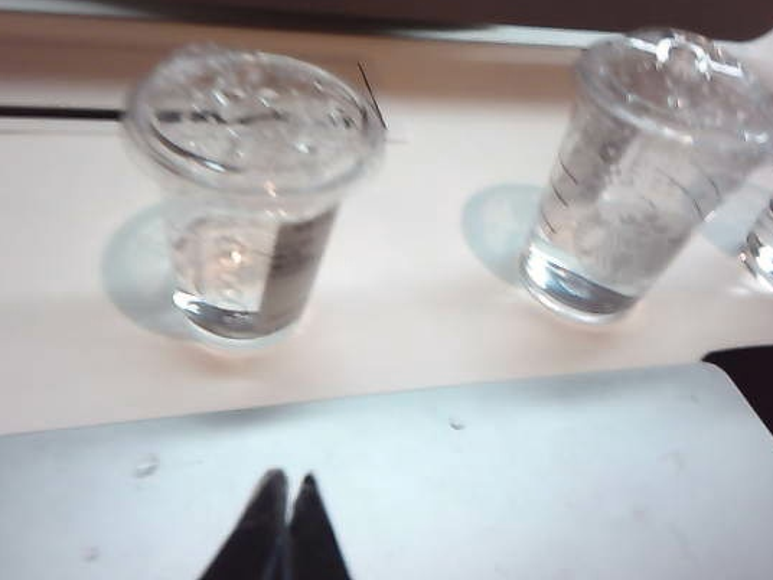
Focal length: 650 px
Horizontally, the gripper falls on this side of the cup in the photo: right
The way the cup must go, vertically in the frame, to land at the laptop lid is down.
